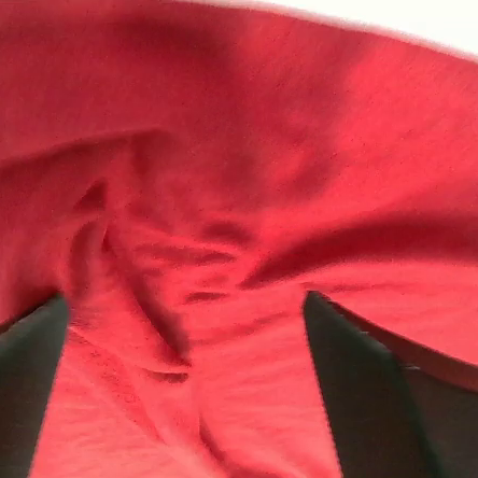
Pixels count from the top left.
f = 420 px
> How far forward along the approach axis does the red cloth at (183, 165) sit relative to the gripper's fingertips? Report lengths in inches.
1.0 inches
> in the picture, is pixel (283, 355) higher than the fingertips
no
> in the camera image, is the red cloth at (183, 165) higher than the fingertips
yes
